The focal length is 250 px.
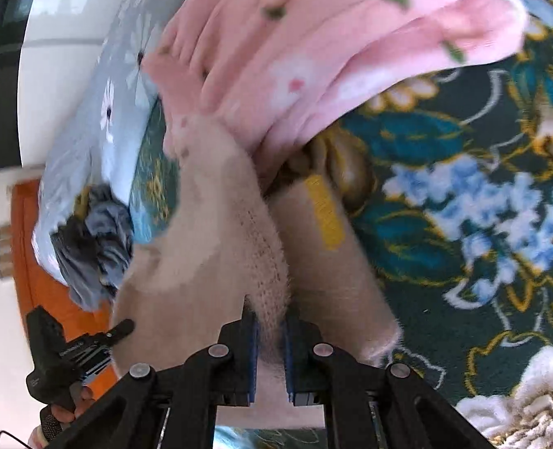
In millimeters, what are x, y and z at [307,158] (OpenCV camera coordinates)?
(26, -54, 201)

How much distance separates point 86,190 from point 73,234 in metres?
0.13

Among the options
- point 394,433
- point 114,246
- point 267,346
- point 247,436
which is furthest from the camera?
point 114,246

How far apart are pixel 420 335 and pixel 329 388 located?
0.13 meters

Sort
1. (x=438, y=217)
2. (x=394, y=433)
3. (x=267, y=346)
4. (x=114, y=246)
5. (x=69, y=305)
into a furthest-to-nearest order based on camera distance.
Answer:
1. (x=69, y=305)
2. (x=114, y=246)
3. (x=438, y=217)
4. (x=267, y=346)
5. (x=394, y=433)

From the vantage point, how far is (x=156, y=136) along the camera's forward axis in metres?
0.40

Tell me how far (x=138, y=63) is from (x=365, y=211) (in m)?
0.42

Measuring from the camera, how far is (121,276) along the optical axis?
56.1 centimetres

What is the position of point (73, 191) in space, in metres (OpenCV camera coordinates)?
(-0.831, -0.147, 0.779)

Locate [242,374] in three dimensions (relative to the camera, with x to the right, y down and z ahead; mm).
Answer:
(-10, 48, 69)

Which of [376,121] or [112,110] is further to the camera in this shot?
[112,110]

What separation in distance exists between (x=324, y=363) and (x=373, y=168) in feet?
0.45

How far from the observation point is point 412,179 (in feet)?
0.48

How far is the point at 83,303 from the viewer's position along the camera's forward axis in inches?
20.32

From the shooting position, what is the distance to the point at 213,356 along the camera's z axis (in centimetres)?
7.2

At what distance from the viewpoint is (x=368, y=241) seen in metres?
0.17

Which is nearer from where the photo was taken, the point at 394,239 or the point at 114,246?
the point at 394,239

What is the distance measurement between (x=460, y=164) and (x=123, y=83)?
53.6 cm

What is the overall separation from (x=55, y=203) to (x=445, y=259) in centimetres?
133.5

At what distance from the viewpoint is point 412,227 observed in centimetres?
15.2

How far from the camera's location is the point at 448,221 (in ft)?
0.44

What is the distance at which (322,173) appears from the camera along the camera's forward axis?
0.20 m

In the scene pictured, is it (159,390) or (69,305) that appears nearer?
(159,390)
